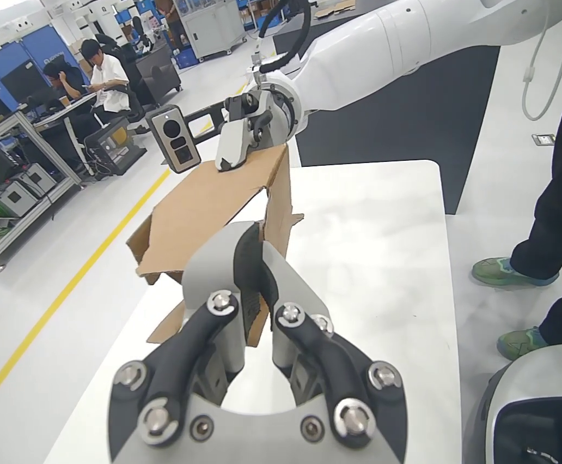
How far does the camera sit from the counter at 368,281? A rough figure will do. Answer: I'd say 0.46 m.
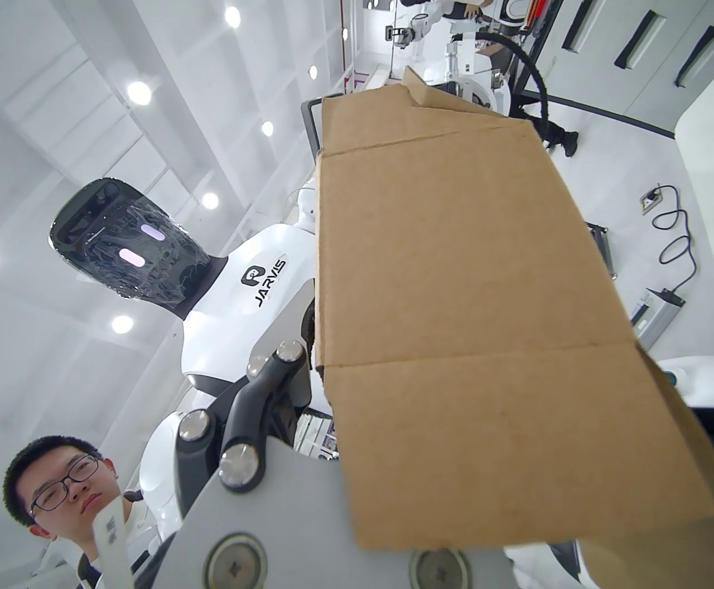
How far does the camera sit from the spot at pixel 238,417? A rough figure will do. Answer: I'd say 0.07 m.
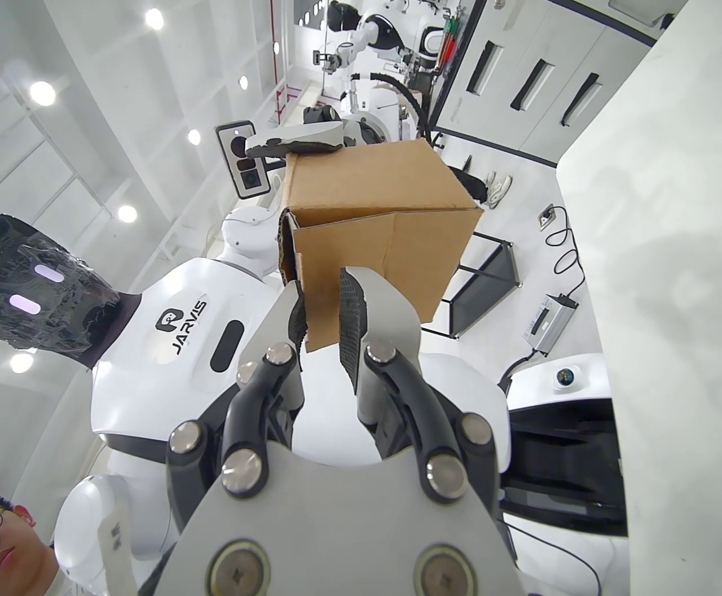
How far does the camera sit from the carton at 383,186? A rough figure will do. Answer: I'd say 0.12 m.
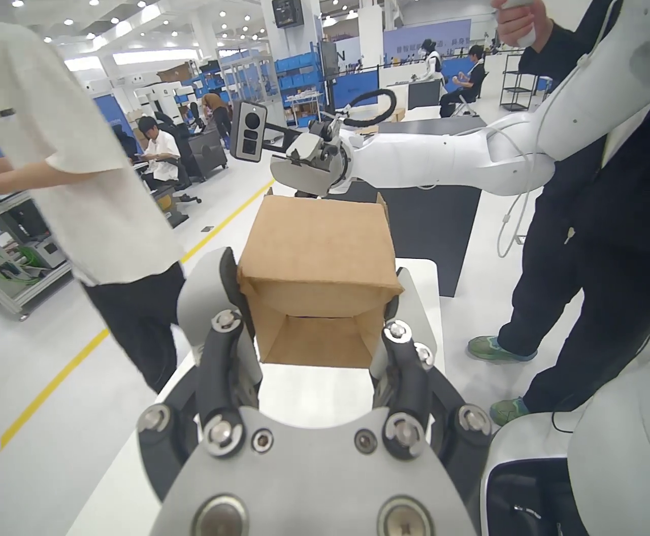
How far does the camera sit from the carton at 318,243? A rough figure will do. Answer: I'd say 0.12 m.
